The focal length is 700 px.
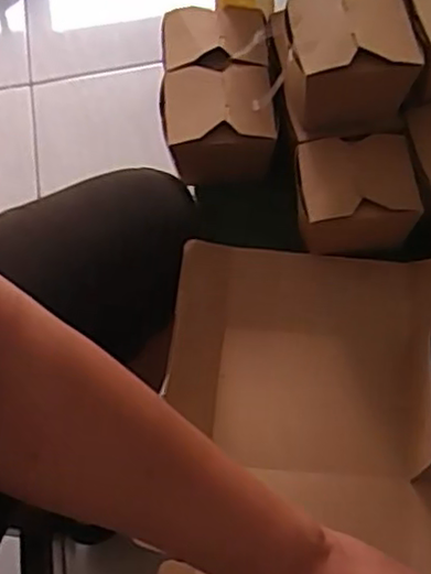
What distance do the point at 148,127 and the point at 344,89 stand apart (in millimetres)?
825

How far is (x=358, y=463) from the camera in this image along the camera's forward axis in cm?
56.4

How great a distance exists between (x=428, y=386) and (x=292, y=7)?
1.085 ft

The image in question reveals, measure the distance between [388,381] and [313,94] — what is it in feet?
0.820

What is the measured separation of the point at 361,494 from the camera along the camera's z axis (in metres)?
0.550

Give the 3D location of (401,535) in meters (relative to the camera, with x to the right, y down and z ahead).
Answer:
(0.143, 0.190, 0.528)

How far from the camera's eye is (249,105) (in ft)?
2.054

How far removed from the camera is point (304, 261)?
63.6cm

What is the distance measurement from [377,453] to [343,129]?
0.931ft

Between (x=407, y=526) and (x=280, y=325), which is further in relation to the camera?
(x=280, y=325)

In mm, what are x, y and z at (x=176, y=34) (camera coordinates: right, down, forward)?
(-37, -245, 676)

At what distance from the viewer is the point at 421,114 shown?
1.979 feet

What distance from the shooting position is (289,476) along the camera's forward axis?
564mm

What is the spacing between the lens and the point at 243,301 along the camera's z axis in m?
0.625

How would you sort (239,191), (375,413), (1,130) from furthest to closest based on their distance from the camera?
1. (1,130)
2. (239,191)
3. (375,413)

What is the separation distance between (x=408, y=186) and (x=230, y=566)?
0.327 m

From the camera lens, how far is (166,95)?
64.1cm

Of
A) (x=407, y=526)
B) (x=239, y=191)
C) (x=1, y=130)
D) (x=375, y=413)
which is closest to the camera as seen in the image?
(x=407, y=526)

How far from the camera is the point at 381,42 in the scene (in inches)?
21.20

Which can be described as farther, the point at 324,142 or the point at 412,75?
the point at 324,142

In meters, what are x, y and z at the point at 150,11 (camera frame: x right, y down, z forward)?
(-0.176, -0.757, 1.912)

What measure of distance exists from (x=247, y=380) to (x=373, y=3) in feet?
1.083

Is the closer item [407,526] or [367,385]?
[407,526]
